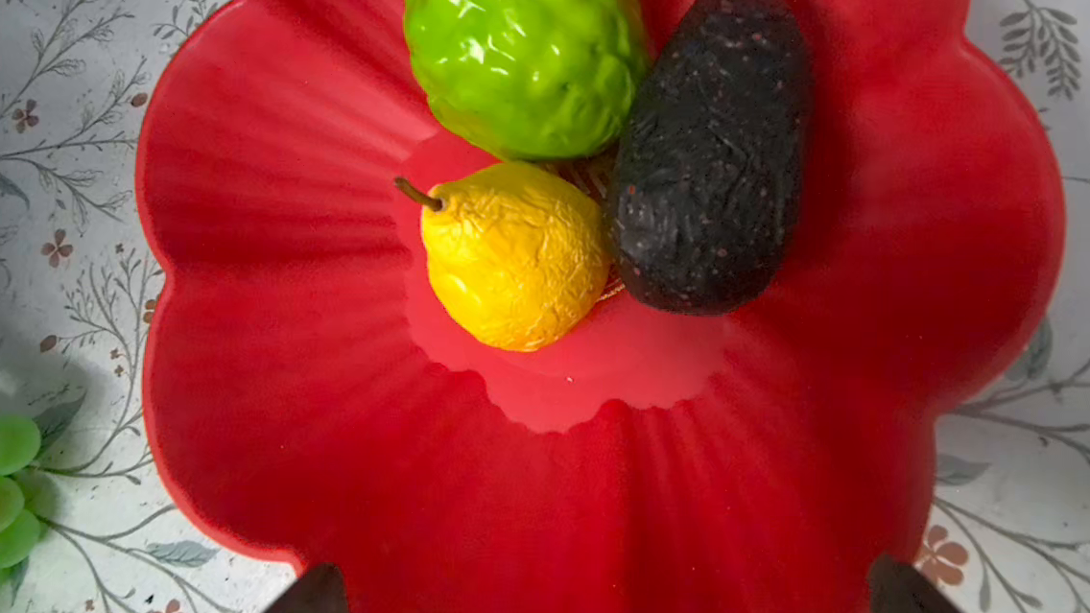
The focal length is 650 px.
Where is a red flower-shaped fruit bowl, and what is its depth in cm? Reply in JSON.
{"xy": [643, 493], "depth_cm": 18.5}
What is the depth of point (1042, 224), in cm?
14.8
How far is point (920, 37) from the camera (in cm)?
17.1
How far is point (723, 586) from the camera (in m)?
0.158
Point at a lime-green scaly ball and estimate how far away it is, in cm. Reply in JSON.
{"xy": [522, 5], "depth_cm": 16.1}
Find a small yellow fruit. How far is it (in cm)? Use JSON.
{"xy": [515, 249], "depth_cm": 16.9}
